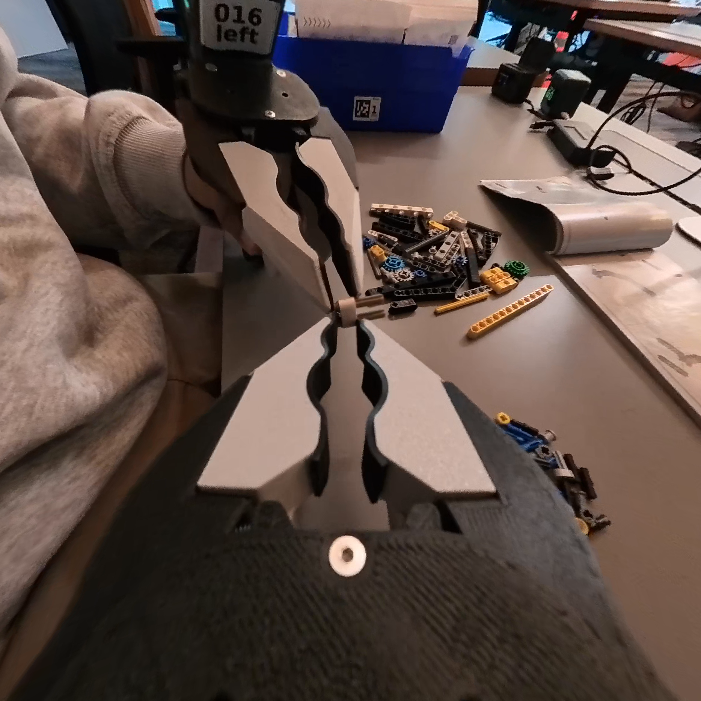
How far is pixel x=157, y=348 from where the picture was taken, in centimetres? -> 19.0 centimetres.
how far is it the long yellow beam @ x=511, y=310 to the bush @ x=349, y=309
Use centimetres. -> 16.8 centimetres.
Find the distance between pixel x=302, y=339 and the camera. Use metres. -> 0.113 metres.
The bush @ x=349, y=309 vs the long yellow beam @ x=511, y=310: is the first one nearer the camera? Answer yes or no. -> Yes.
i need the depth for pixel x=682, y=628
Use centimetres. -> 14.1 centimetres.
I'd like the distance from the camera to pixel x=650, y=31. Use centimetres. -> 144.7 centimetres.
